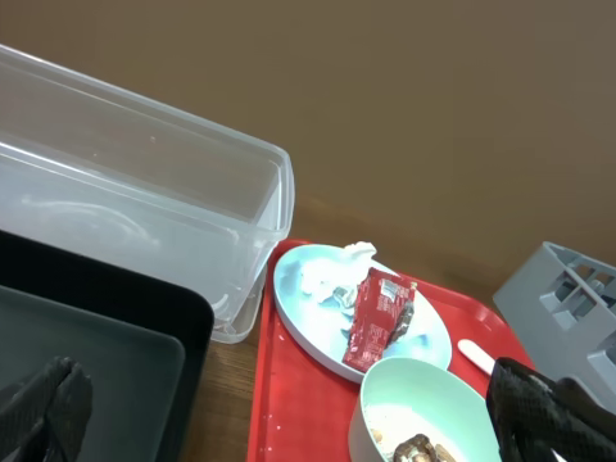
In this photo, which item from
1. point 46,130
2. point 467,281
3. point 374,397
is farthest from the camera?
point 467,281

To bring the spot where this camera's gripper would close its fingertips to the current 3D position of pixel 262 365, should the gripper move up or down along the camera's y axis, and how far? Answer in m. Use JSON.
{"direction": "down", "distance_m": 0.065}

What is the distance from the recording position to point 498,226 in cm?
67.2

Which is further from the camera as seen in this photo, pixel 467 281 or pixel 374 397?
pixel 467 281

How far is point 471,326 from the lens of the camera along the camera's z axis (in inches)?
19.49

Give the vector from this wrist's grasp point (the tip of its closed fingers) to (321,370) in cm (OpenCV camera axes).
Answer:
(1.6, 8.0, 24.6)

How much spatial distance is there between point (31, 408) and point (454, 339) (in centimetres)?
44.6

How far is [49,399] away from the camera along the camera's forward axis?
0.257 feet

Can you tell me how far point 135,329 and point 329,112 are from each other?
1.292 feet

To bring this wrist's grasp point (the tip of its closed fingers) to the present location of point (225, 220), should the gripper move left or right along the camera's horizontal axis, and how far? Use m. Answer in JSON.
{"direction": "left", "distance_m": 0.051}

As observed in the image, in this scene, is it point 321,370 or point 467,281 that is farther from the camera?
point 467,281

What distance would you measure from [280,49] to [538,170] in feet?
1.353

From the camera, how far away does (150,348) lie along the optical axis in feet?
0.949

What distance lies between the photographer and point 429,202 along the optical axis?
64.6 cm

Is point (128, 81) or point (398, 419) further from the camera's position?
point (128, 81)

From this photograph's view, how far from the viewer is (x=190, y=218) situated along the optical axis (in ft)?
0.894

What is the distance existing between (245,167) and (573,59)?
0.453 metres

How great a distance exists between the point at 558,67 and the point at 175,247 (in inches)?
21.48

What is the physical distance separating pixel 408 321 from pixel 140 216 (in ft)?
0.840

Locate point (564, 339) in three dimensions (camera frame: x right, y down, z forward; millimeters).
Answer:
(279, 119, 463)

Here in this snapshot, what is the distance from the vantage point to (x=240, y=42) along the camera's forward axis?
1.725 ft

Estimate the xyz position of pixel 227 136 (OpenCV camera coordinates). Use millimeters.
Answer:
(-81, -95, 417)

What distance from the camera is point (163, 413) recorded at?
0.836ft

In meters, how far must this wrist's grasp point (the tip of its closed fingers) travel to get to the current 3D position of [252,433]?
0.189

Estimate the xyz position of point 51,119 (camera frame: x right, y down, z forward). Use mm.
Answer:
(-257, -111, 404)

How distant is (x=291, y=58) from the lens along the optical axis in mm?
537

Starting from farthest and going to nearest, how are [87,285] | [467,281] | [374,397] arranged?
1. [467,281]
2. [374,397]
3. [87,285]
